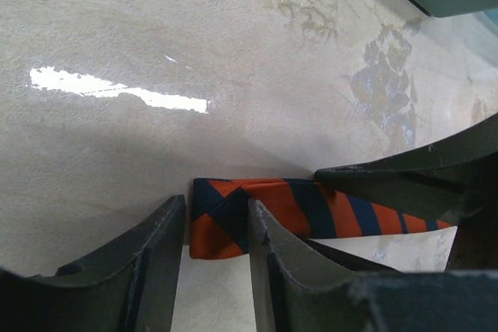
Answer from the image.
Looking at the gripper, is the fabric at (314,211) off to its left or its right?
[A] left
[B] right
[B]

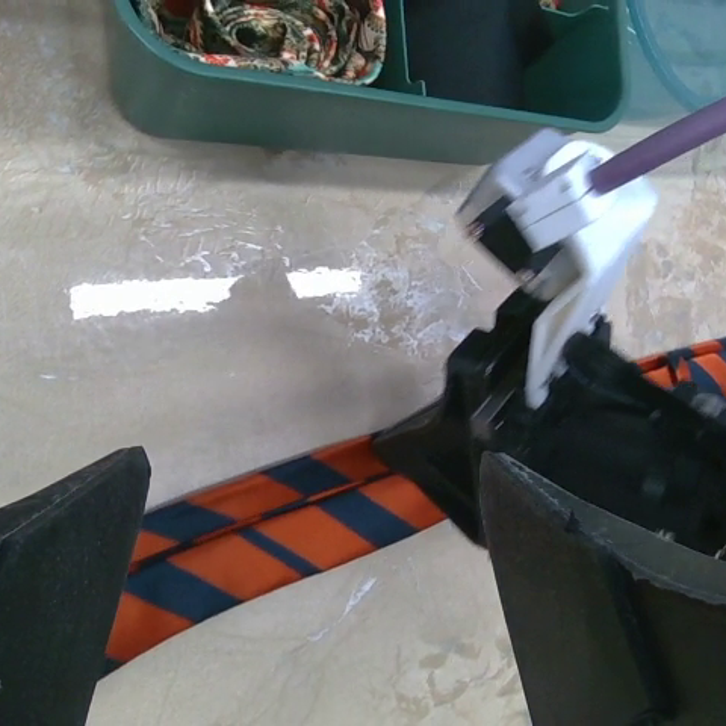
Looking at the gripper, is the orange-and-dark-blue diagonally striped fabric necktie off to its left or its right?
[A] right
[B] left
[B]

